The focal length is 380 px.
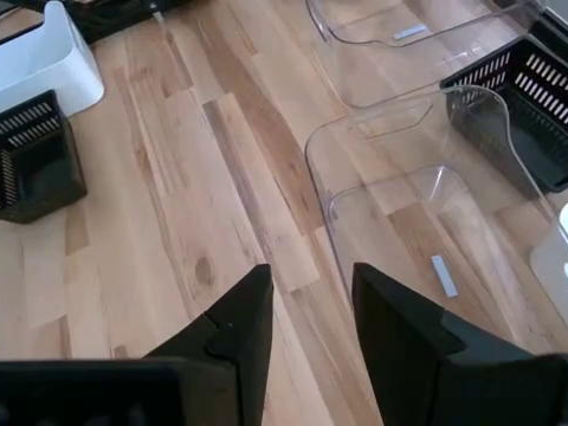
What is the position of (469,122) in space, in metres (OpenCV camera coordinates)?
(0.186, -0.091, 0.387)

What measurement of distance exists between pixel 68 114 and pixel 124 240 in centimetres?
23.6

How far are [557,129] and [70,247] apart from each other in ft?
1.837

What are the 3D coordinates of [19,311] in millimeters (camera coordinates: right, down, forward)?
(-295, 110, 418)

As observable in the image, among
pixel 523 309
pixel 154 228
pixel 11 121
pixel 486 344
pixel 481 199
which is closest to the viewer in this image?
pixel 486 344

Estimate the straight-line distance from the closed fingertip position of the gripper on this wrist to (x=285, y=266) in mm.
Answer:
286

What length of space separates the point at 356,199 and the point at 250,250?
12.7cm

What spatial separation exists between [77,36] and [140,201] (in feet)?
0.897

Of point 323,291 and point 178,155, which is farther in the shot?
point 178,155

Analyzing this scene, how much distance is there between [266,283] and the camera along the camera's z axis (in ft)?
0.294

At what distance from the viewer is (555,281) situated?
1.133ft

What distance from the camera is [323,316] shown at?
0.365m

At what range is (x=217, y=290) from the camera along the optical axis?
15.49 inches

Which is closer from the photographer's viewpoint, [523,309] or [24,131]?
[523,309]

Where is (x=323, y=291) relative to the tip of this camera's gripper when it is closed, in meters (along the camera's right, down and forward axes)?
(0.030, 0.058, 0.266)

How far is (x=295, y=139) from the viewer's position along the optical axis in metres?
0.463

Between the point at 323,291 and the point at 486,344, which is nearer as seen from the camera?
the point at 486,344

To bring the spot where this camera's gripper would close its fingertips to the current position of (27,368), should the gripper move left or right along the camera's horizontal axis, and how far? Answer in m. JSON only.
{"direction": "left", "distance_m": 0.032}

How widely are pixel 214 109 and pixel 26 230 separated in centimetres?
28.0

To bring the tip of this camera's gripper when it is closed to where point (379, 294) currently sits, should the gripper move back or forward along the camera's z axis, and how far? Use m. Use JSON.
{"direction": "back", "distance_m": 0.026}

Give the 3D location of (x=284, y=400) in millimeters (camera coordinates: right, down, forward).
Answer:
(0, 166, 337)

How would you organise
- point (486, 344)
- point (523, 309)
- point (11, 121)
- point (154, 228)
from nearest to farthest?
point (486, 344) < point (523, 309) < point (154, 228) < point (11, 121)

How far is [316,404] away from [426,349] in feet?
1.003

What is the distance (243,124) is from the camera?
1.592 ft

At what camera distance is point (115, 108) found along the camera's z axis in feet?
1.762

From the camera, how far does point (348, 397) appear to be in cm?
33.1

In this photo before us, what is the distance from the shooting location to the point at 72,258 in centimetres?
43.8
